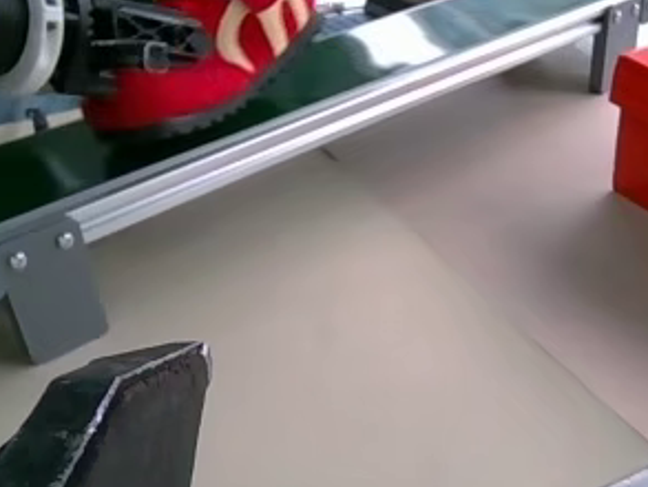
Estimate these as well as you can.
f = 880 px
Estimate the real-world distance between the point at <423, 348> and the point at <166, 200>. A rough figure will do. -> Roughly 14 centimetres
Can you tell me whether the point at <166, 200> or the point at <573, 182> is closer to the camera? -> The point at <166, 200>
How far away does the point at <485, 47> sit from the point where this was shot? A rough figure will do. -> Roughly 57 centimetres
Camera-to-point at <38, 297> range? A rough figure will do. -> Roughly 41 centimetres
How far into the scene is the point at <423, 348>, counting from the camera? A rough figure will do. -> Roughly 42 centimetres
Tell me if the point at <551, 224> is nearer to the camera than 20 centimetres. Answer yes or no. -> No
